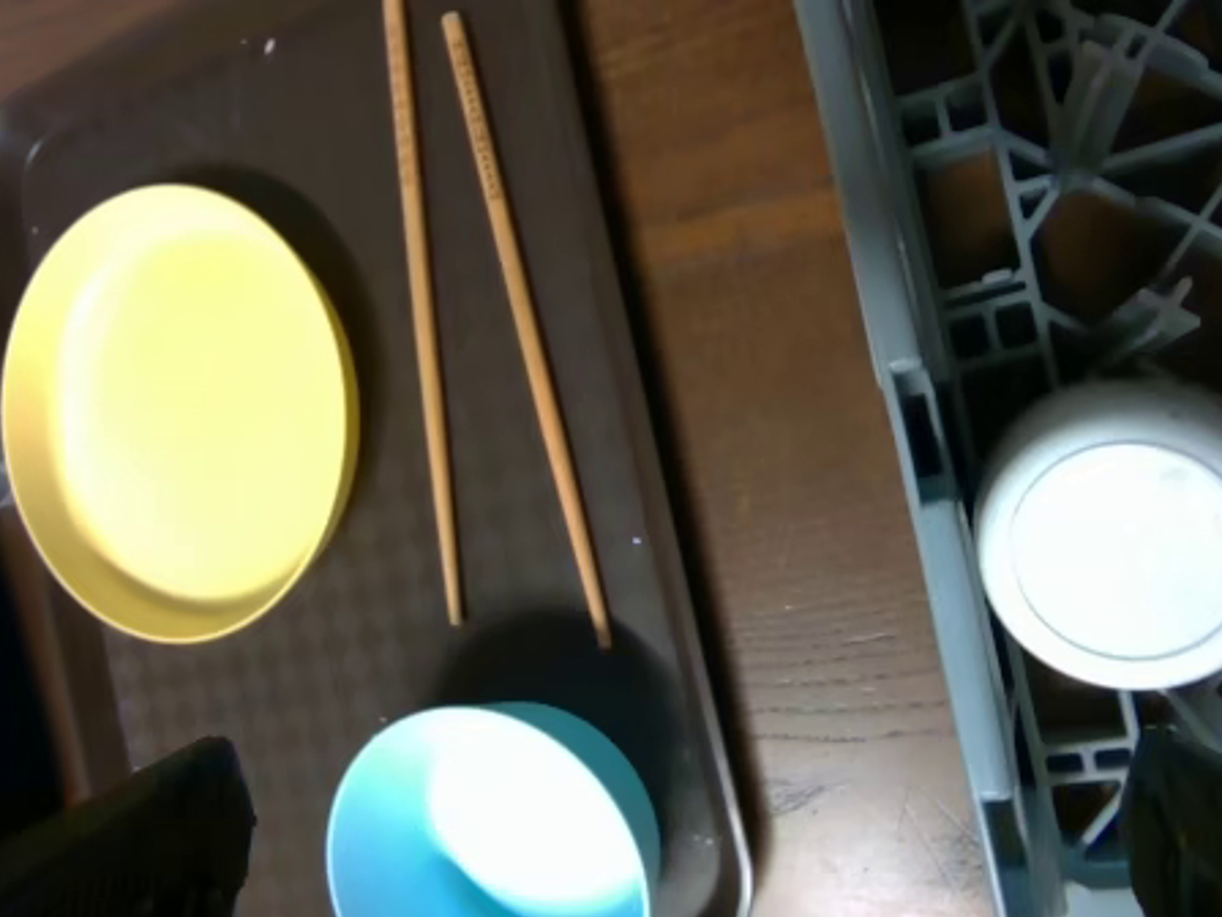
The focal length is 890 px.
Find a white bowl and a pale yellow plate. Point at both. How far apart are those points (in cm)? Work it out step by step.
White bowl: pixel (1133, 536), depth ≈ 17.2 cm
Pale yellow plate: pixel (175, 358), depth ≈ 37.2 cm
Gap across the image ≈ 30.6 cm
Depth gap = 37.2 - 17.2 = 20.0 cm
Distance = sqrt(gap across the image^2 + depth gap^2) = sqrt(30.6^2 + 20.0^2) = 36.6 cm
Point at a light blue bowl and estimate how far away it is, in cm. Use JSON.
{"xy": [492, 836], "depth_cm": 33.8}
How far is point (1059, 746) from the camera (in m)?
0.265
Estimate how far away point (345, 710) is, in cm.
35.8
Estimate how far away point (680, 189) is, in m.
0.305
